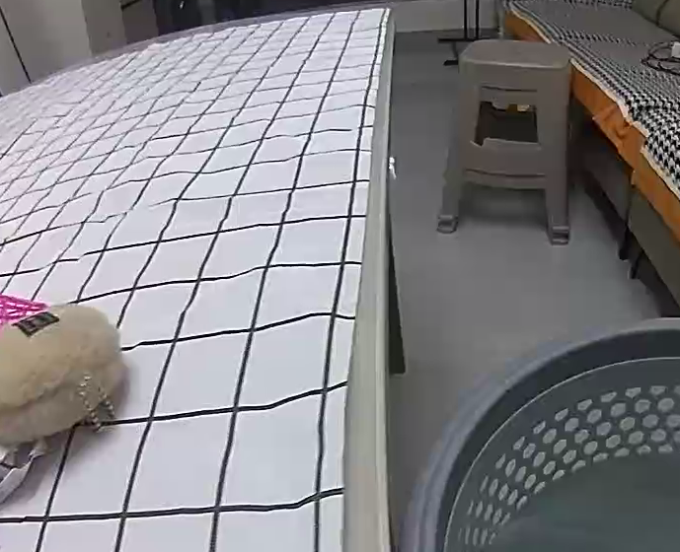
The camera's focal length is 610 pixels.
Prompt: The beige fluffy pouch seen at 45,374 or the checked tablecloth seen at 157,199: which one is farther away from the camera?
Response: The checked tablecloth

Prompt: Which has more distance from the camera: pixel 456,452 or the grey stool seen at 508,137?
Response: The grey stool seen at 508,137

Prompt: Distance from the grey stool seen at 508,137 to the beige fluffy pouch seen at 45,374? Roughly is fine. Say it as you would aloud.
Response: One hundred fifty-five centimetres

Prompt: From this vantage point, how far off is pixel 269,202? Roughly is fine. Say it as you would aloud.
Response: Thirty-seven centimetres

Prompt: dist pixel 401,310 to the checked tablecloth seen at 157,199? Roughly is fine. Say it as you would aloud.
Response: One hundred eight centimetres

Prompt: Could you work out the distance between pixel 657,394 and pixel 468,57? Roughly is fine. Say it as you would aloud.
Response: One hundred thirty-nine centimetres

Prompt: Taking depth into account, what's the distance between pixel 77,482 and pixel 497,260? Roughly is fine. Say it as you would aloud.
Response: One hundred forty-five centimetres

